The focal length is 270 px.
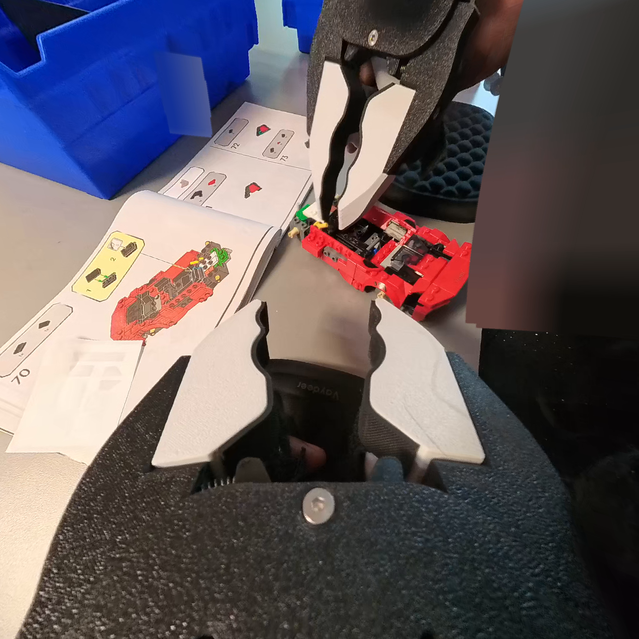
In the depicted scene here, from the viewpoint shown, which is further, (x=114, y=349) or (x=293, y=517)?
(x=114, y=349)

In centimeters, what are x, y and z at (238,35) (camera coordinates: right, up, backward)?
(-9.2, 32.3, -30.5)

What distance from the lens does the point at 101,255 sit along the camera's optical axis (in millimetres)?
207

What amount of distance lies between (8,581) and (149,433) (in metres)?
0.149

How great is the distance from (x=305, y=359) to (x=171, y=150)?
0.267 meters

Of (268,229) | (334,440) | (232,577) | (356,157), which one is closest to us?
(232,577)

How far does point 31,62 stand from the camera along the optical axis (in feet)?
0.968

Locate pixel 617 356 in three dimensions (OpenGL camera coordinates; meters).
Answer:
(0.189, -0.024, -0.170)

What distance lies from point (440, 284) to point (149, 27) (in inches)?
12.04

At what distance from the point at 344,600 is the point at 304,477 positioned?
10.1cm

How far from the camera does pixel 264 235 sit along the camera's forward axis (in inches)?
8.24

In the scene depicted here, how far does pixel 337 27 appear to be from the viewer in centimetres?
14.9

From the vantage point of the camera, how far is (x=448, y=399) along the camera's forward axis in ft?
0.244

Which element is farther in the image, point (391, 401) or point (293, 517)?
point (391, 401)

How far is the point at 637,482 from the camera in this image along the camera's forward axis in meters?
0.138

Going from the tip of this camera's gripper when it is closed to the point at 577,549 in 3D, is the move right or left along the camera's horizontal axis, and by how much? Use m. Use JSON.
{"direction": "right", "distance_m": 0.046}

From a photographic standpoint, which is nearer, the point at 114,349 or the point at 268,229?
the point at 114,349

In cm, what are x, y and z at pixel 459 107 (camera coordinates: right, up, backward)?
(15.5, 23.4, -29.6)

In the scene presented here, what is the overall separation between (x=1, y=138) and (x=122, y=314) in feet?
0.617

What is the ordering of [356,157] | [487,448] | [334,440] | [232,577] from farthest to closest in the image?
[356,157] > [334,440] > [487,448] > [232,577]

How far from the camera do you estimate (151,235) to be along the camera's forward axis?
0.212m

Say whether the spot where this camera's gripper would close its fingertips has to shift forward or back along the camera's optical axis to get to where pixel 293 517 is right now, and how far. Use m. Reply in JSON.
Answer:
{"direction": "back", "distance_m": 0.096}

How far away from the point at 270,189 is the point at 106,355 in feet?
0.626

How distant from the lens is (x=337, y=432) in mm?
142

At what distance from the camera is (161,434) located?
6.7 centimetres

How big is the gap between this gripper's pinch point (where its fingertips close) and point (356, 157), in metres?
0.103

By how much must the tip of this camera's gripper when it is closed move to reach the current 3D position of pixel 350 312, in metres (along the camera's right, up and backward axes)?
(0.023, -0.003, -0.054)
